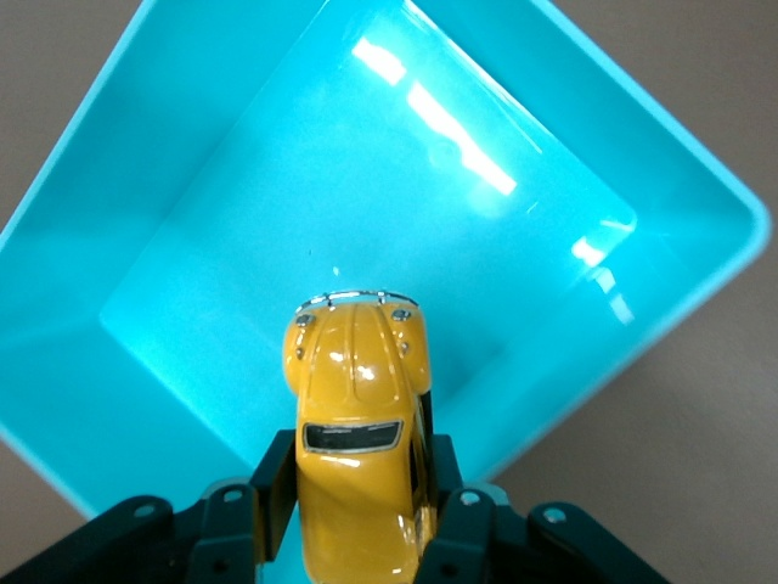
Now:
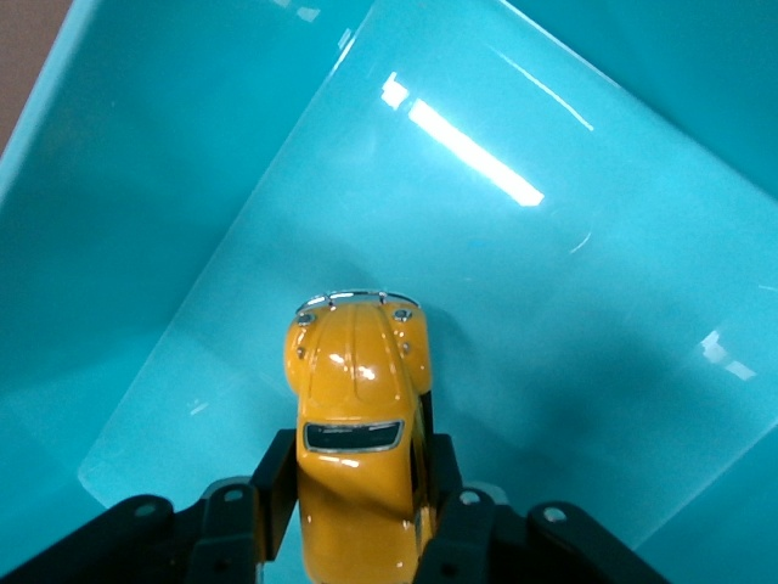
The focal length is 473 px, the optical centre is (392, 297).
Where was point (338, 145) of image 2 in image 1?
[300, 89]
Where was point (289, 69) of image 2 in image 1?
[268, 33]
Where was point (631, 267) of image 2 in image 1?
[484, 186]
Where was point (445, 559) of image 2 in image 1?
on the gripper
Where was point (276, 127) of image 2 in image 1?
[258, 71]
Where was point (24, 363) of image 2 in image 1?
[85, 205]
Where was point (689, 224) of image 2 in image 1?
[521, 160]
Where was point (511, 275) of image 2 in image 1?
[408, 187]
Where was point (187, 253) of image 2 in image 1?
[191, 153]
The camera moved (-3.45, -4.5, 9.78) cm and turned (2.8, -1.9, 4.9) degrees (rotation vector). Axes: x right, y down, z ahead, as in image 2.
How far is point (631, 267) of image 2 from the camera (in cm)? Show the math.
In image 1: (484, 186)
Lens distortion: small
With the camera's turn undone = (484, 186) rotated by (-2.8, 1.9, -4.9) degrees = (490, 201)
Shift in x = 490 − 631 = -141 px
Pixels from centre = 490 − 392 = 98 px
Depth = (focal length × move right − pixels from centre × move ahead) / shift = (473 × (-3.45) − 98 × 9.78) / (-141) = (-1631.85 − 958.44) / (-141) = -2590.29 / (-141) = 18.4 cm
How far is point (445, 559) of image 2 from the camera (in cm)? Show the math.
In image 1: it moves with the camera, so can't triangulate
Depth ≈ 8.8 cm
